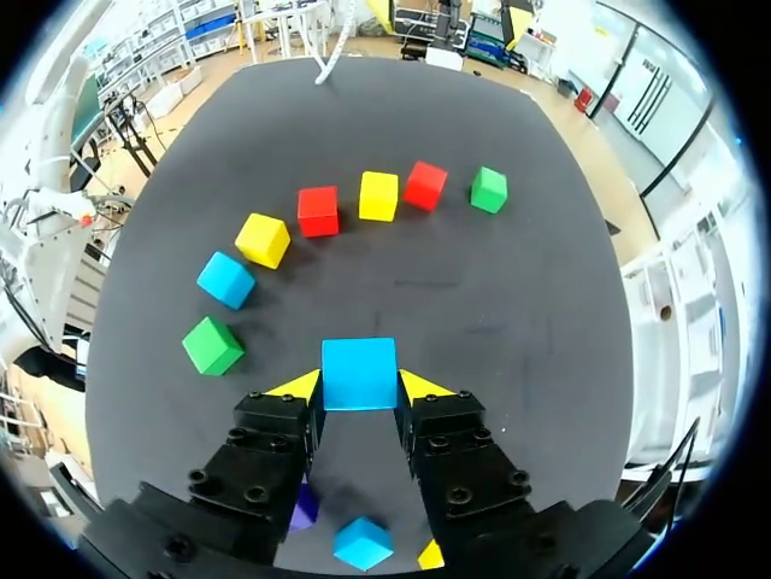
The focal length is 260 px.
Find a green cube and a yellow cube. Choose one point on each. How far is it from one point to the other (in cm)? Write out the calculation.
Green cube: at (488, 189), depth ≈ 21.1 cm
Yellow cube: at (378, 198), depth ≈ 19.6 cm
Gap across the image ≈ 10.7 cm
Depth gap = 21.1 − 19.6 = 1.5 cm
Straight-line distance = √(gap across the image² + depth gap²) = √(10.7² + 1.5²) = 10.8 cm
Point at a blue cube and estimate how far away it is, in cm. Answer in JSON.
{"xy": [359, 380], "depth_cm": 9.6}
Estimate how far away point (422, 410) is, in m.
0.07
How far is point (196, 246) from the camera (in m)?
0.20
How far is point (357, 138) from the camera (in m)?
0.26
